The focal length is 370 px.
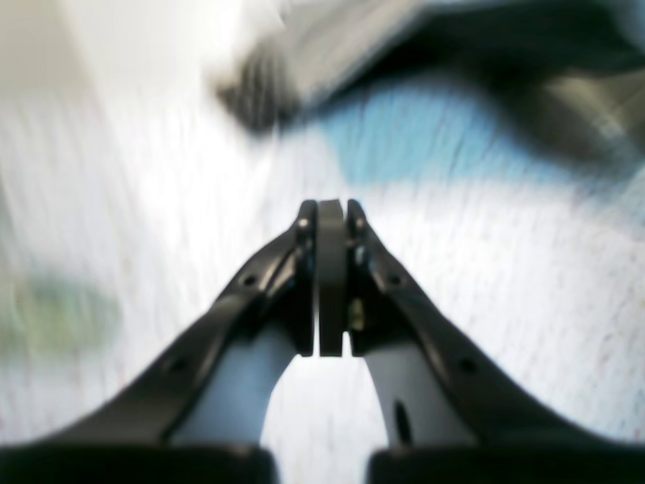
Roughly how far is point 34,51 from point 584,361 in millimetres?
800

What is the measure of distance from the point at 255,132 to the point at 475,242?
31.5 centimetres

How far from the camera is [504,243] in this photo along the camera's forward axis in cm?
45.2

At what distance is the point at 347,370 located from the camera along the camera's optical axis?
1.266 feet

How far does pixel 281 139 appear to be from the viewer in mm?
484

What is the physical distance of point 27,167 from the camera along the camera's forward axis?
1.386ft

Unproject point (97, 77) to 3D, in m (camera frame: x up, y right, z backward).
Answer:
(0.222, -0.304, -0.495)

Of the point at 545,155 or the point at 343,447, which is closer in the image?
the point at 343,447

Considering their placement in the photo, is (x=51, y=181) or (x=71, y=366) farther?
(x=51, y=181)

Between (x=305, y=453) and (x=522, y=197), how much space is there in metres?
0.409

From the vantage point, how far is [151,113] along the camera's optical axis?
0.481 meters

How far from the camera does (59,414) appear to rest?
32.0cm

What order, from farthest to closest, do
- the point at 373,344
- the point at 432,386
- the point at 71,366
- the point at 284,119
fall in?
the point at 284,119, the point at 71,366, the point at 373,344, the point at 432,386

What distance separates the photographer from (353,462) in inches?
13.74

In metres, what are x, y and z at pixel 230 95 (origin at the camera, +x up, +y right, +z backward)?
(0.201, -0.126, -0.503)

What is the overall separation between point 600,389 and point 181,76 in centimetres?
65.0

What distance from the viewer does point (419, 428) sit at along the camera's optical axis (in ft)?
0.230

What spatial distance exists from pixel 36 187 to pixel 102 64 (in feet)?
0.682

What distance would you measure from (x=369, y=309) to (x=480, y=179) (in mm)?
456

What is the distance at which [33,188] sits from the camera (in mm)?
412

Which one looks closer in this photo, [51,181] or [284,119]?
[51,181]

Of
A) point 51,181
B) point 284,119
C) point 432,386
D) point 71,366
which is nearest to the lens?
point 432,386

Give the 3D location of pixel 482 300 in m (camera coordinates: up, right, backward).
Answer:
(-0.067, 0.185, -0.419)
